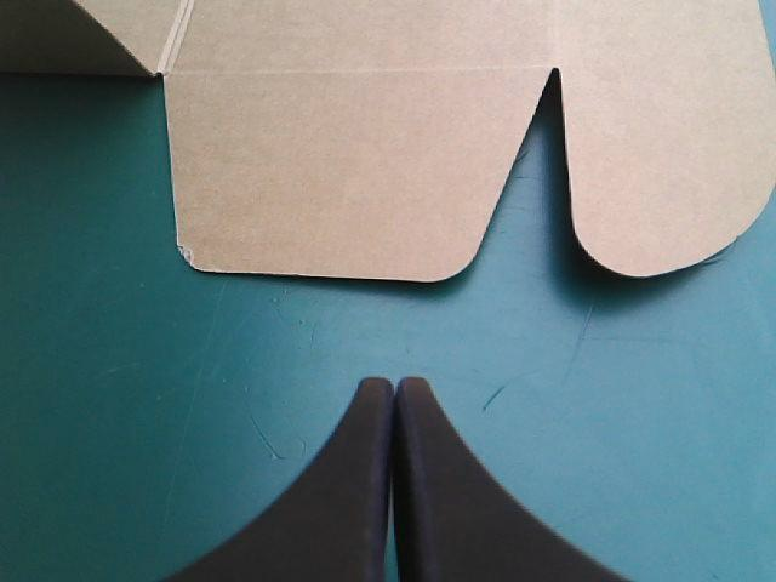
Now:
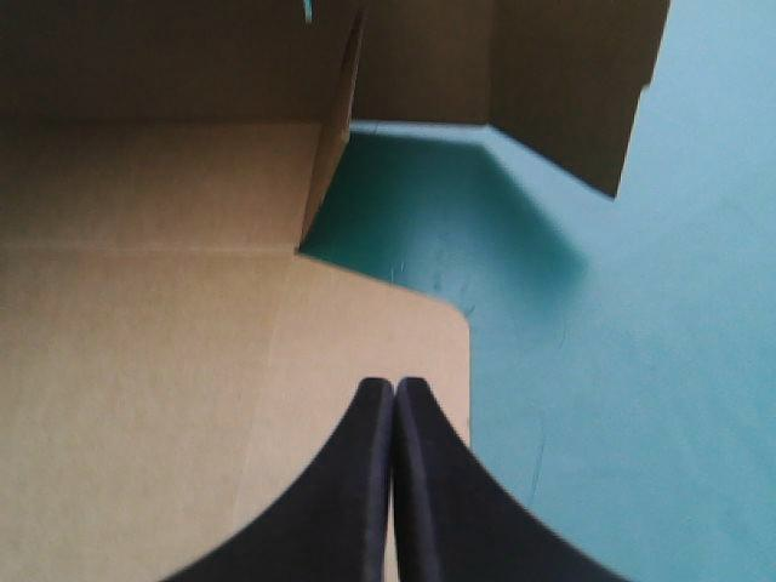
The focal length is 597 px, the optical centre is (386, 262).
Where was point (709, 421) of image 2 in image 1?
out of view
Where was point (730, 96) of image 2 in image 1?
out of view
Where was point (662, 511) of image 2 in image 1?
[724, 394]
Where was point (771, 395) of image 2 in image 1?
out of view
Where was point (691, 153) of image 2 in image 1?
out of view
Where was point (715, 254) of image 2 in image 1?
out of view
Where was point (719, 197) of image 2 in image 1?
out of view
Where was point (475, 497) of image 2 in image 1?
on the gripper
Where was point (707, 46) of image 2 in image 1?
out of view
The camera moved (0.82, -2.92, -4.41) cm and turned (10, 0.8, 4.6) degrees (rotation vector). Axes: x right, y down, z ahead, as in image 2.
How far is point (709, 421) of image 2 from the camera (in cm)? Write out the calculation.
In image 1: out of view, so can't triangulate
Depth by eye ≈ 27.0 cm
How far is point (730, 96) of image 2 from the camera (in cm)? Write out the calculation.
In image 1: out of view, so can't triangulate
Depth by eye ≈ 37.4 cm
